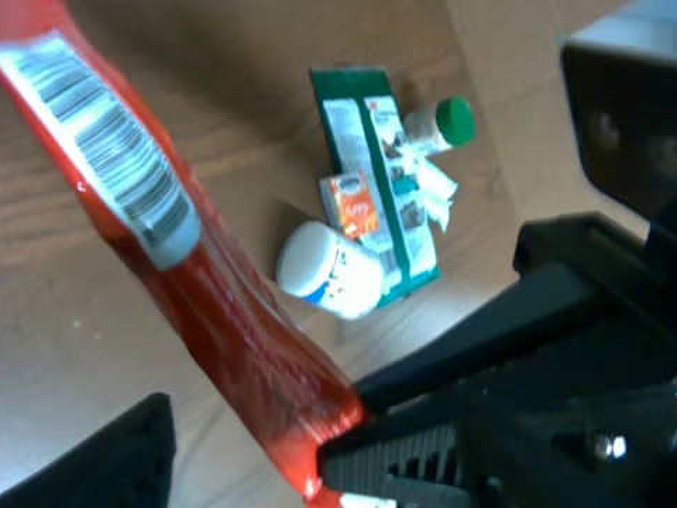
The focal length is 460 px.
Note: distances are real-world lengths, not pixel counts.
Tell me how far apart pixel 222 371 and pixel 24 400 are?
28.8 cm

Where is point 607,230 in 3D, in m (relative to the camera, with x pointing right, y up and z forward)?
(0.084, 0.007, 0.146)

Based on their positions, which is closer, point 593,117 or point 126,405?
point 593,117

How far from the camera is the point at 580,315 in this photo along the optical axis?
0.119m

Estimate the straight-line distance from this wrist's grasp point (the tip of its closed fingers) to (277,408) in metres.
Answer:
0.008

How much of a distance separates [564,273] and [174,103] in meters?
0.381

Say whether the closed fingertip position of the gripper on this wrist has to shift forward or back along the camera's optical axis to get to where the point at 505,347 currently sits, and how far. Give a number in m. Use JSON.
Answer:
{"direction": "forward", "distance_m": 0.022}

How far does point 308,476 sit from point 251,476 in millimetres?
360

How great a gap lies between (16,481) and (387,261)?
1.405 ft

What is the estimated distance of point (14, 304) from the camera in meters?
0.300

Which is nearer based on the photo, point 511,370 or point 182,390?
point 511,370

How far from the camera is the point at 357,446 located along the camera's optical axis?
0.339ft

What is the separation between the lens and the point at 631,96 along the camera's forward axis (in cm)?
9.6

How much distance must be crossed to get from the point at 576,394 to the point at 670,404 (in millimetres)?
17

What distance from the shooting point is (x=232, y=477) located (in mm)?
404

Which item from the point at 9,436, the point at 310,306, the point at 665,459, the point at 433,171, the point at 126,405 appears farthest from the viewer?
the point at 433,171

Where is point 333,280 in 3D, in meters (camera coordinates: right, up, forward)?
(-0.005, -0.024, 0.431)

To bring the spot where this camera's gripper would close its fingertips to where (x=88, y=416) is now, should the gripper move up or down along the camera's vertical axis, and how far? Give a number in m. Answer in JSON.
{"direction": "down", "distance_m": 0.086}

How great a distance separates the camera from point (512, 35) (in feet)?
2.665

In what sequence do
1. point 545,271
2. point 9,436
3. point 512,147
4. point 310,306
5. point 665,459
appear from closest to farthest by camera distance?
point 665,459, point 545,271, point 9,436, point 310,306, point 512,147

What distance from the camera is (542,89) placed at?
2.701ft

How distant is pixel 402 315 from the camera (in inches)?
24.39

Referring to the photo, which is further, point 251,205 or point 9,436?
point 251,205

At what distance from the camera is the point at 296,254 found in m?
0.456

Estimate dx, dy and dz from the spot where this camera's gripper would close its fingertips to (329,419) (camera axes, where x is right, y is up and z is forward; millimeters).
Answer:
(4, -4, 9)

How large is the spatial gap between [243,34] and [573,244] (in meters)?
0.447

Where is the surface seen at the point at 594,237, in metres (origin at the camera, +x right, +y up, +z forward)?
(0.078, 0.005, 0.143)
